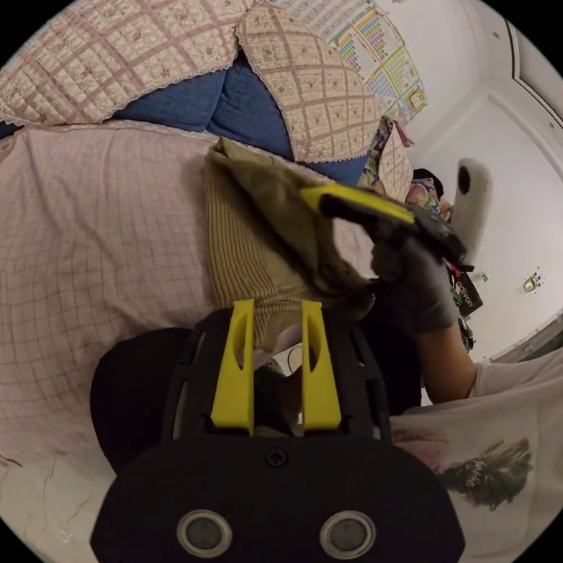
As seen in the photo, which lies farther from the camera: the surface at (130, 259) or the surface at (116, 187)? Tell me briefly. I'd go with the surface at (116, 187).
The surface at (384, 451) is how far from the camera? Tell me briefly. Maybe 4.2 centimetres.
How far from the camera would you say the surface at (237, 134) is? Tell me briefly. It's 85.1 centimetres away.
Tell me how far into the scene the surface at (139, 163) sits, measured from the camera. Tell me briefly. I'd say 38.5 centimetres.
